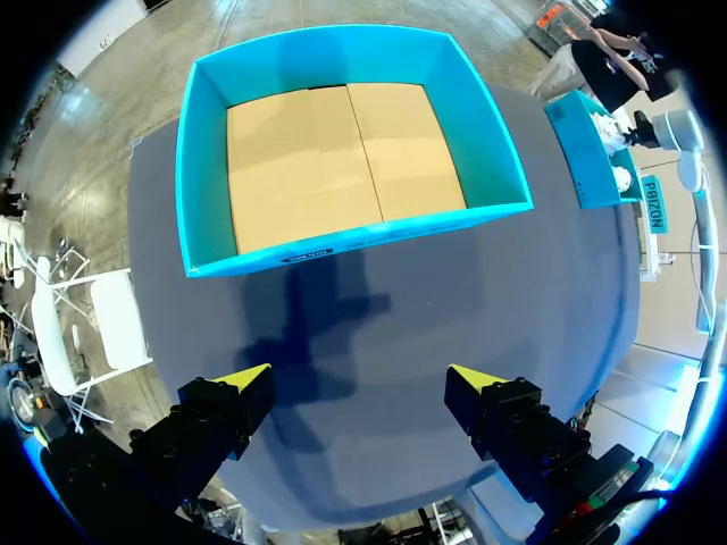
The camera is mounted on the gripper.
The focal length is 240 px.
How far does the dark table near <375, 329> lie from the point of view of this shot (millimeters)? 343 millimeters
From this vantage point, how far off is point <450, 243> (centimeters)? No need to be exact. 35 centimeters
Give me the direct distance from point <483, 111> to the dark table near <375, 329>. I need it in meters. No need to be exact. 0.35 meters
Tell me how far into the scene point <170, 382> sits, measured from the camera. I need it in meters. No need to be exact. 0.30 meters
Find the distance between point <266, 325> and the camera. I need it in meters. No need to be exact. 0.32 meters
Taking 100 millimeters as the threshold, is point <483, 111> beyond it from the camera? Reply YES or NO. YES
